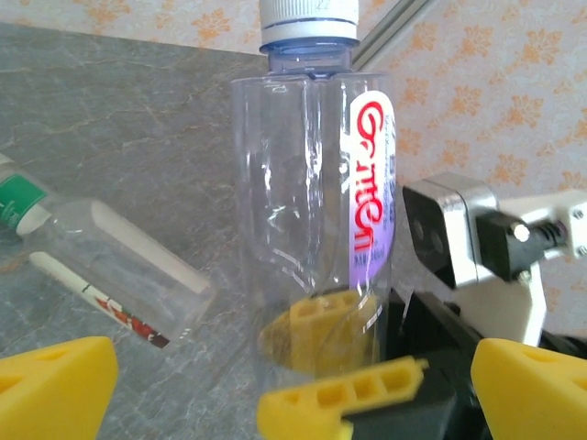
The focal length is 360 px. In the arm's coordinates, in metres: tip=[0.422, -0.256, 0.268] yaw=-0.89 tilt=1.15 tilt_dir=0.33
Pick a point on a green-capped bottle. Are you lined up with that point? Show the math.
Green-capped bottle: pixel (93, 266)
Going straight down, the gripper lands at: (91, 418)
Error right in the image ≈ -0.036 m
Error up in the image ≈ 0.091 m
Image right, in the arm's axes = (cos(yaw), sin(yaw)) = (cos(-0.89), sin(-0.89)) = (0.629, -0.777)
Image up, in the arm's axes = (-sin(yaw), cos(yaw)) = (0.777, 0.629)
Move = error right × image right + error up × image up = -0.036 × (0.629, -0.777) + 0.091 × (0.777, 0.629) = (0.048, 0.085) m
New position = tip + move = (0.422, -0.256) + (0.048, 0.085) = (0.470, -0.171) m
Distance to move = √(0.048² + 0.085²) = 0.098 m
Lined up (within 0.02 m)? 0.098 ≥ 0.02, so no
